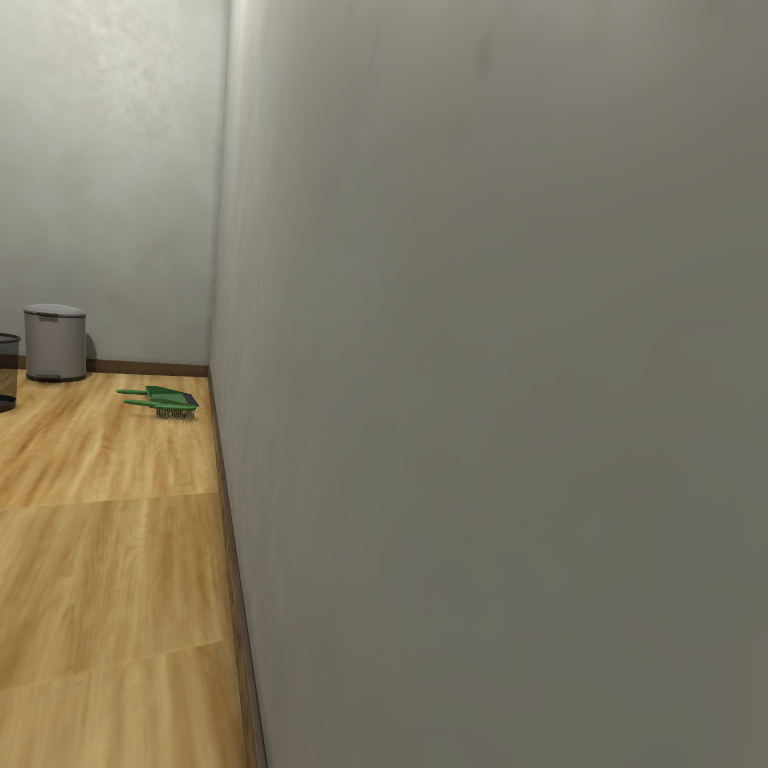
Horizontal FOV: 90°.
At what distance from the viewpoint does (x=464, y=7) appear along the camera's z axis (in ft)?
0.522

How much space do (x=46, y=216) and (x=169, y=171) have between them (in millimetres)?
670

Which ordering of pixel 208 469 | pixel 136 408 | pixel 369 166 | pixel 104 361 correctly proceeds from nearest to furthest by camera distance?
pixel 369 166 < pixel 208 469 < pixel 136 408 < pixel 104 361

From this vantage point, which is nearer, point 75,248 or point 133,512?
point 133,512

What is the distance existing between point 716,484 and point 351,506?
200 millimetres

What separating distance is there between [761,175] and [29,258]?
2842mm

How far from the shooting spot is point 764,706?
0.069 metres

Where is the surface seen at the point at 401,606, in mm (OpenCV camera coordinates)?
(8, 108, 185)

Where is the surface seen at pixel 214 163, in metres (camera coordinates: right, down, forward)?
(-1.013, -1.317, 2.287)

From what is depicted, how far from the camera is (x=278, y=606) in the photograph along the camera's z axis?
0.425m

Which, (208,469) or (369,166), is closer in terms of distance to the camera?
(369,166)

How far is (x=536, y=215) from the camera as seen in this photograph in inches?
4.75

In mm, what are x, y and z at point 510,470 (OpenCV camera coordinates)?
(42, 28, 126)

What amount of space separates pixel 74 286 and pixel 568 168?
9.016 ft

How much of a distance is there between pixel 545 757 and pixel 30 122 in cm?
293.1

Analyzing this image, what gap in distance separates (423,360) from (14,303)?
2774 millimetres

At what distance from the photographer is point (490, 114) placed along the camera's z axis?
142mm

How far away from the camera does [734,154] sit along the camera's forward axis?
76 millimetres

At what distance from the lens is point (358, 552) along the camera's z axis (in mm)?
234

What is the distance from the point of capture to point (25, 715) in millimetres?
523

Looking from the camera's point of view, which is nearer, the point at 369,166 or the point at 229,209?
the point at 369,166

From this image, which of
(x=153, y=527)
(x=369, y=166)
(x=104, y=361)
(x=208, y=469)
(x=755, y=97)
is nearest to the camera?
(x=755, y=97)

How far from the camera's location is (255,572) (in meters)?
0.572
